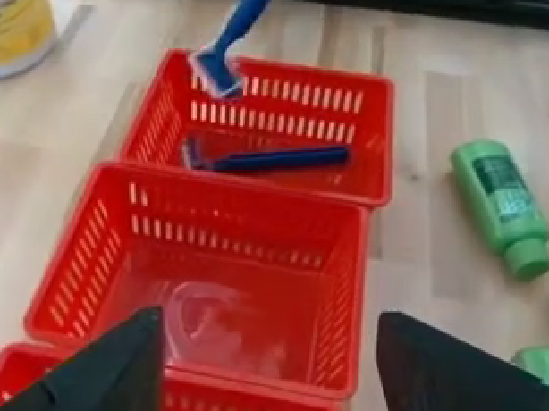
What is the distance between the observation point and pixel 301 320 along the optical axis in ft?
1.093

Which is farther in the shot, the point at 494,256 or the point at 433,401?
the point at 494,256

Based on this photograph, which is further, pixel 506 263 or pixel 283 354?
pixel 506 263

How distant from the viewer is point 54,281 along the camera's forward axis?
27.2cm

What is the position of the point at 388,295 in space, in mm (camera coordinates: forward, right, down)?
(352, 67, 54)

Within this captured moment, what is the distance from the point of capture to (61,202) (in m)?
0.375

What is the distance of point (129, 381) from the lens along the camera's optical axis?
7.7 cm

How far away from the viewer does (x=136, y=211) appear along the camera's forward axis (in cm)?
34.3

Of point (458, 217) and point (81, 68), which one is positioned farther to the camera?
point (81, 68)

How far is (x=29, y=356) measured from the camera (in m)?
0.247

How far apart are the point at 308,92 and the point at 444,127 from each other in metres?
0.117

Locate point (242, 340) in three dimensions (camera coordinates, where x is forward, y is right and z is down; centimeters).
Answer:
(32.1, -1.9, 7.6)

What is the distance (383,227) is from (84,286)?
19.3cm

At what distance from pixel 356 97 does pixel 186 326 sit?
0.631ft

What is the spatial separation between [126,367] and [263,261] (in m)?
0.278

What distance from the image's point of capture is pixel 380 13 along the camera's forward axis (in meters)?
0.553

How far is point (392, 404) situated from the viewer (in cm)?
10.0
